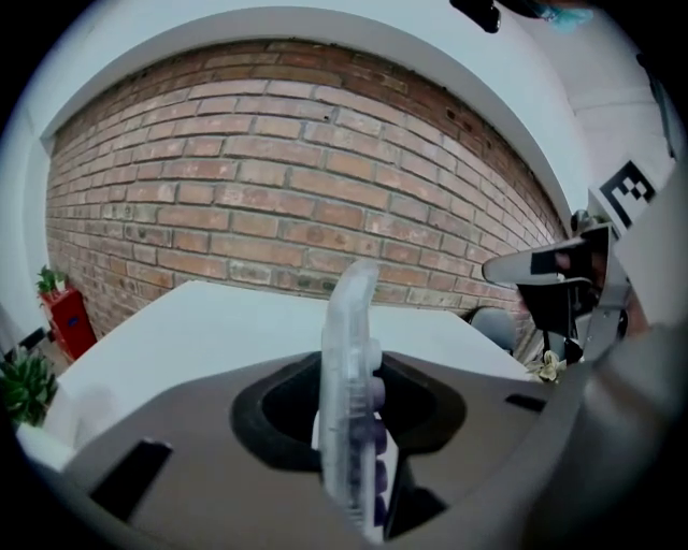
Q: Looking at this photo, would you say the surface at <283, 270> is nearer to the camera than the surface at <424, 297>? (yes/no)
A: yes
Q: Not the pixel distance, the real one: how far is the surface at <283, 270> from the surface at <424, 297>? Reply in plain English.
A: 40.7 centimeters
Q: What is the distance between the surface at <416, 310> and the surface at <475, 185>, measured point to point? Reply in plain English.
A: Around 44.5 centimeters.
